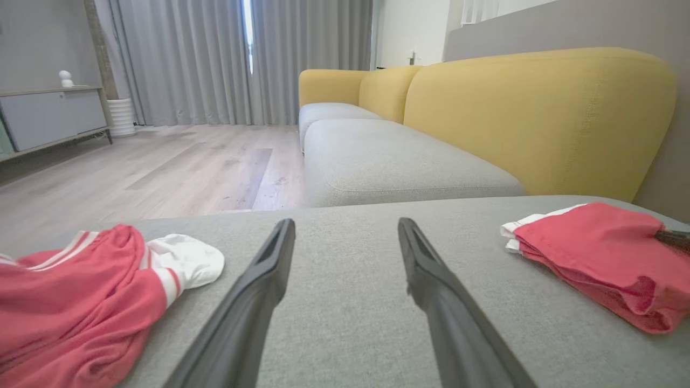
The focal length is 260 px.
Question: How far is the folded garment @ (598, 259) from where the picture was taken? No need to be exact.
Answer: About 23 centimeters

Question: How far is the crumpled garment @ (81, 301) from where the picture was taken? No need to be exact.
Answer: About 18 centimeters

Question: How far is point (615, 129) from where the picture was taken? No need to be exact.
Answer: About 60 centimeters

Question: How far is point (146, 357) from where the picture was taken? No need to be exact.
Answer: About 18 centimeters

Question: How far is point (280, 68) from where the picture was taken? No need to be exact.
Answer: About 331 centimeters

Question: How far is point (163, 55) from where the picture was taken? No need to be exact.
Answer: About 302 centimeters

